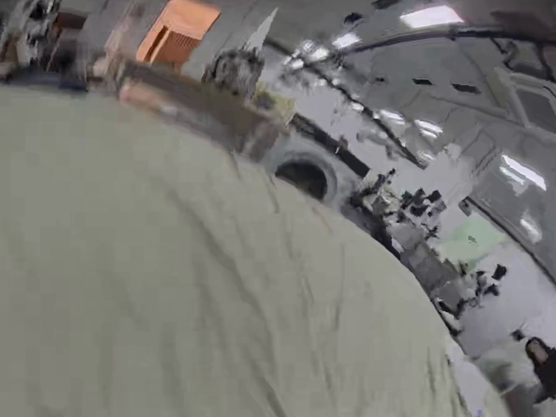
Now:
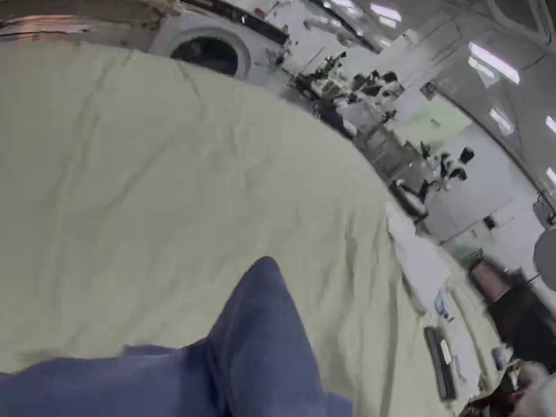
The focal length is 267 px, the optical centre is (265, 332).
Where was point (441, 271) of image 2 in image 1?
[483, 388]
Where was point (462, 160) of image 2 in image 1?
[496, 277]
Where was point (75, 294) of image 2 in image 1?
[345, 385]
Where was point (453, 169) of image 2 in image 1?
[487, 286]
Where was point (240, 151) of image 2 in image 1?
[375, 295]
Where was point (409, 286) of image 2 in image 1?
[461, 398]
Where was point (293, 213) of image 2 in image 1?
[406, 347]
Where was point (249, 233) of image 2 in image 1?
[394, 360]
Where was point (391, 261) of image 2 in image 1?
[451, 380]
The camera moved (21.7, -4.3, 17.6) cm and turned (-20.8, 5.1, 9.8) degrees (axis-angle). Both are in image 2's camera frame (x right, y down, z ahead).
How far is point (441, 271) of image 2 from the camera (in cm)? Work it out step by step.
Match in image 1: (483, 388)
Lens distortion: too large to triangulate
Depth ≈ 72.3 cm
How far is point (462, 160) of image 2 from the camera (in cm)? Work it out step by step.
Match in image 1: (496, 277)
Lens distortion: too large to triangulate
Depth ≈ 262.6 cm
